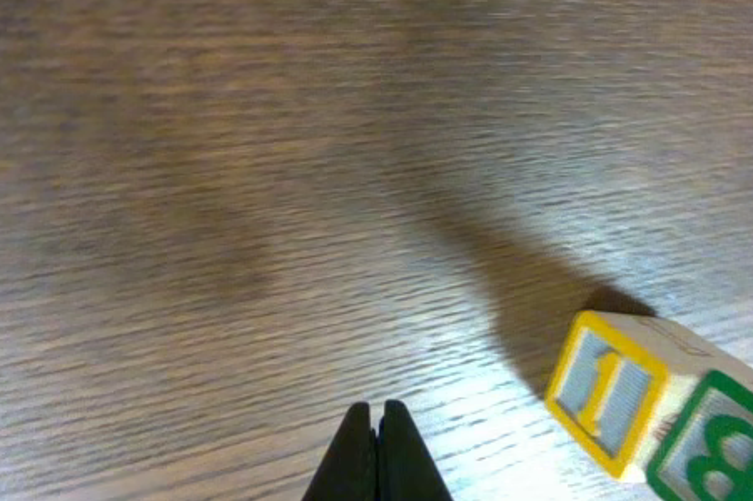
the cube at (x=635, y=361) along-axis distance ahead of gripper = 3 cm
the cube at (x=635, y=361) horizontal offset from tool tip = right by 6 cm
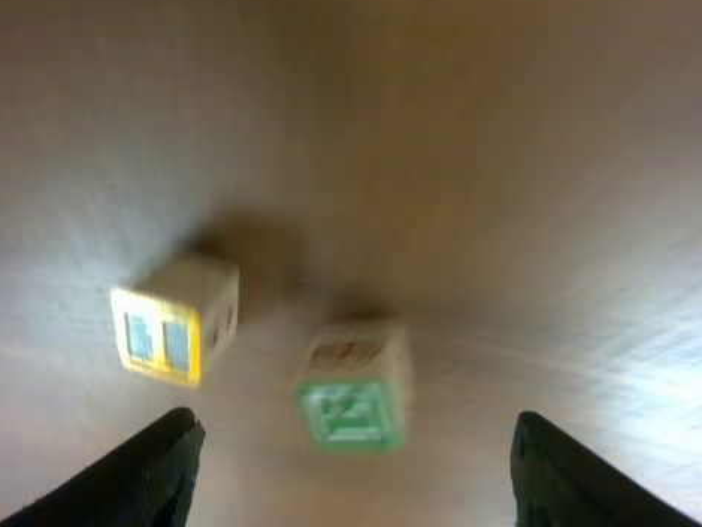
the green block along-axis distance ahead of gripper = 5 cm
